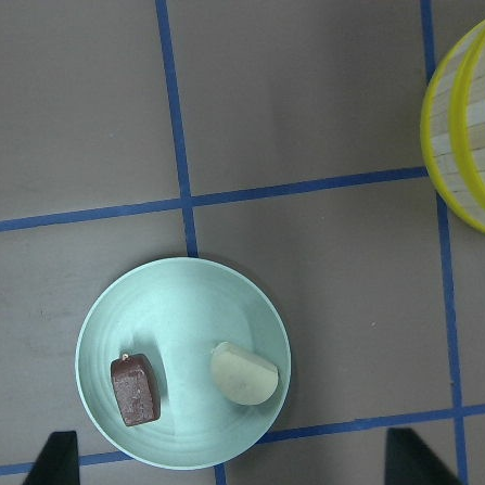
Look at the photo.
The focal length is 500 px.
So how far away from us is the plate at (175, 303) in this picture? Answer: 48.0 cm
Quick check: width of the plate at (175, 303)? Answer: 19.7 cm
